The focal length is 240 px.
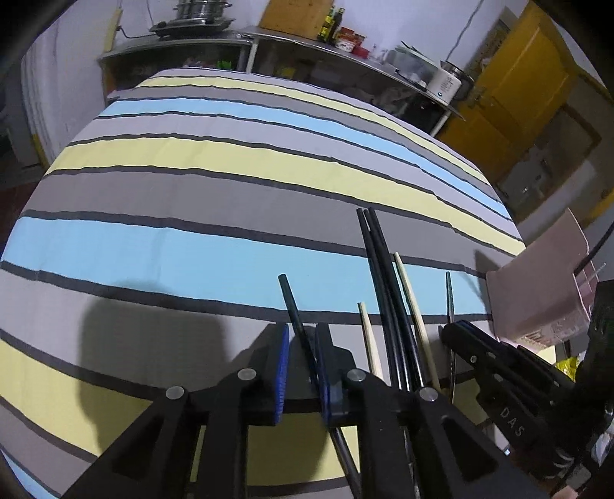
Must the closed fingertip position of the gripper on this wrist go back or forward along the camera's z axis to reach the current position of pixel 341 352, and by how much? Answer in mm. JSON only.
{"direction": "back", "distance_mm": 33}

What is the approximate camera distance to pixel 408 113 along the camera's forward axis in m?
1.214

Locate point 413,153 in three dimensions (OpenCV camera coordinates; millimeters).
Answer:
(167, -174, 301)

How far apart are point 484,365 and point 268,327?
0.449 feet

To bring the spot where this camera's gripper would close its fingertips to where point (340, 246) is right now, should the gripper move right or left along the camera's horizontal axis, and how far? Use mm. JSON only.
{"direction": "right", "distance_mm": 26}

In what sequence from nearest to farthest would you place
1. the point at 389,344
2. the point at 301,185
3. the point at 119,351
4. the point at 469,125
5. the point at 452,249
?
the point at 119,351 < the point at 389,344 < the point at 301,185 < the point at 452,249 < the point at 469,125

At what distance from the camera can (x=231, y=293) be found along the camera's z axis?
0.420ft

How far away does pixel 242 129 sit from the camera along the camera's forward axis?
204 millimetres

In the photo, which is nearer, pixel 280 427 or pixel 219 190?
pixel 280 427

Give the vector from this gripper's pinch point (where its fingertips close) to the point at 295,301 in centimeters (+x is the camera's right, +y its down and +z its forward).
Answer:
(-0.5, -1.5, 0.7)

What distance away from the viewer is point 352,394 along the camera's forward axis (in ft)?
0.242

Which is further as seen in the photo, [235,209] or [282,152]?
[282,152]

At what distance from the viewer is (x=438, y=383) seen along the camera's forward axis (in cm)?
13.5

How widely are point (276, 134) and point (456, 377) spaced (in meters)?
0.279

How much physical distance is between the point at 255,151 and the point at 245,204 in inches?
2.69

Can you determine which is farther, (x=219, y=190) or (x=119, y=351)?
(x=219, y=190)

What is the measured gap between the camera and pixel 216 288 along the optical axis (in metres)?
0.127

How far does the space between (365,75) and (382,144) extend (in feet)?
3.995

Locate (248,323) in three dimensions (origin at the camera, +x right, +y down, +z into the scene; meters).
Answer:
(-0.030, 0.030, 0.123)

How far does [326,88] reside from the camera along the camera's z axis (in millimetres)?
1059

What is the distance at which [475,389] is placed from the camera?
143 millimetres

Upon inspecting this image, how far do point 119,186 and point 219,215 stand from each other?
9.1 cm

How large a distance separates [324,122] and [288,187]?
14.8 cm

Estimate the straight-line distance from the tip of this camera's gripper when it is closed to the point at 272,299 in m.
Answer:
0.025

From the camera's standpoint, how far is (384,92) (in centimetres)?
106.1

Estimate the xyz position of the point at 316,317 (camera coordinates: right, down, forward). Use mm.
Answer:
(7, 29, 137)

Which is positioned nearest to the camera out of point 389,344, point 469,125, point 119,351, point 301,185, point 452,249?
point 119,351
